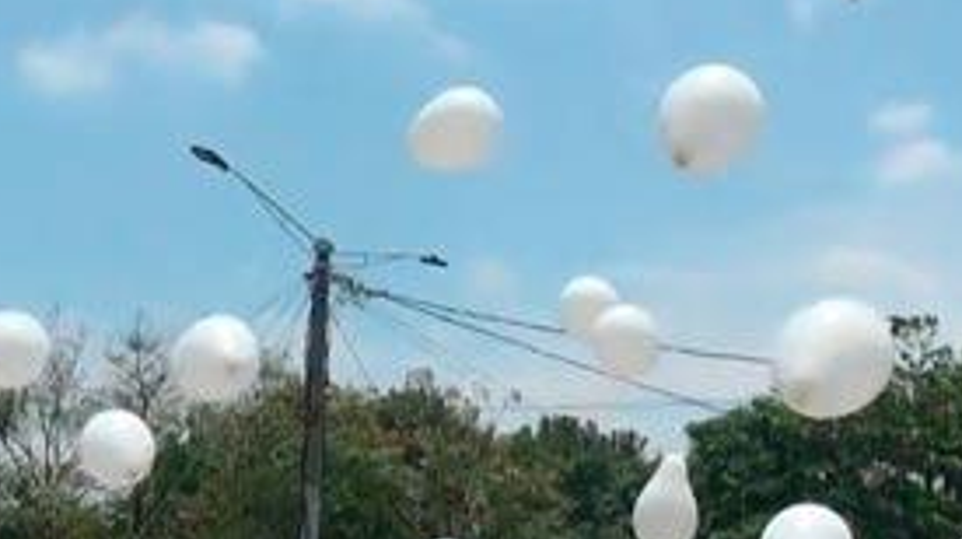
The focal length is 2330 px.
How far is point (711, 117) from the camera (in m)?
5.79
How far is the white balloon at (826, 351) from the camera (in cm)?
514.8
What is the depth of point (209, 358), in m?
6.71
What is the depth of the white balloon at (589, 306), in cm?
652.0
